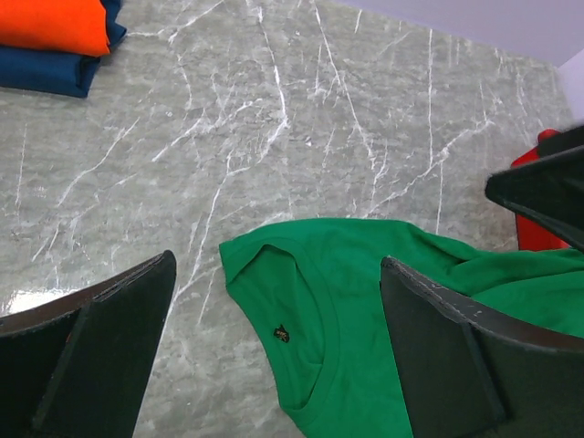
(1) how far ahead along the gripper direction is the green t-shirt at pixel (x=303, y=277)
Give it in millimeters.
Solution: About 113 mm along the axis.
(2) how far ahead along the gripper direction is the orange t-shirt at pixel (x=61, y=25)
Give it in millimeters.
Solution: About 292 mm along the axis.
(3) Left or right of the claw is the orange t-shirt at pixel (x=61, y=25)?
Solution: Pretty sure it's left.
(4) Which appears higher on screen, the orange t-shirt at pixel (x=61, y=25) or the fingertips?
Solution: In the image, the orange t-shirt at pixel (x=61, y=25) appears higher than the fingertips.
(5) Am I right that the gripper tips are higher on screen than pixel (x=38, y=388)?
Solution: Yes.
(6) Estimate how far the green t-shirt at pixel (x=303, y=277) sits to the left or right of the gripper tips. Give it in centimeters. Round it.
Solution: 2 cm right, approximately.
